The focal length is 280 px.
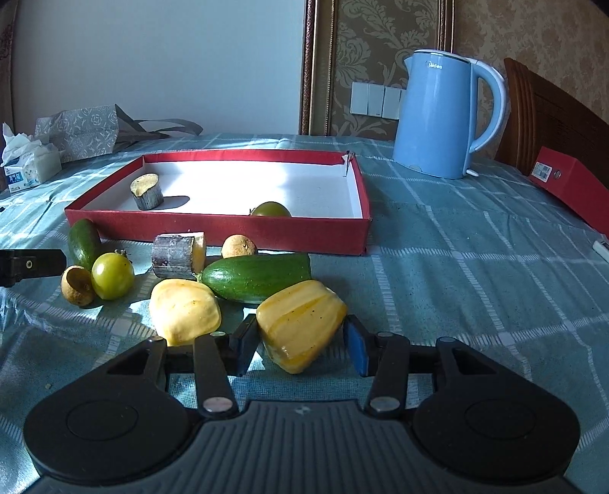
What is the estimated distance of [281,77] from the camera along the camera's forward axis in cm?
66.5

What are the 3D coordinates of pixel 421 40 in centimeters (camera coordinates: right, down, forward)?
(32.4, -57.8, 56.4)

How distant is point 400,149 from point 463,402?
515 millimetres

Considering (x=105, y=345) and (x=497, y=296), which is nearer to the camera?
(x=105, y=345)

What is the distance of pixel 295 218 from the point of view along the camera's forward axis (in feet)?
0.72

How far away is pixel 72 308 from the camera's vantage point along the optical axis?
0.535 ft

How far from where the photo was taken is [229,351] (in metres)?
0.10

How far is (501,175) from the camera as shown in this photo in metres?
0.53

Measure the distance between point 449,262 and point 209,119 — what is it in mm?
755

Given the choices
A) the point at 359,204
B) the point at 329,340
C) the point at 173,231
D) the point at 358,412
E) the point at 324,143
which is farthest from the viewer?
the point at 324,143

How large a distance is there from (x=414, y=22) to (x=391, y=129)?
336mm

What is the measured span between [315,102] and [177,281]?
25.90 inches

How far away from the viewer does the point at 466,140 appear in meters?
0.42

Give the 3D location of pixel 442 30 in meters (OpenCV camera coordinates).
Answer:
(0.385, -0.613, 0.529)

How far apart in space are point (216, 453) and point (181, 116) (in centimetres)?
88.9

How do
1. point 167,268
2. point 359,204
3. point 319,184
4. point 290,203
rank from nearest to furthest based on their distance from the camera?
point 167,268 < point 359,204 < point 290,203 < point 319,184

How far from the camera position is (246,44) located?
615mm

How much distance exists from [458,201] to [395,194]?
10.1 cm

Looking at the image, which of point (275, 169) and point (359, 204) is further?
point (275, 169)

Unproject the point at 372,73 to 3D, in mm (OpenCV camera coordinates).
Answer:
(185, -474, 627)

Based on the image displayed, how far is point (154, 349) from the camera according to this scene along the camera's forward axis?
0.260 ft

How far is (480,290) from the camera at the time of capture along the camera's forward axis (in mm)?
207

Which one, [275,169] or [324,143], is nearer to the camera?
[275,169]
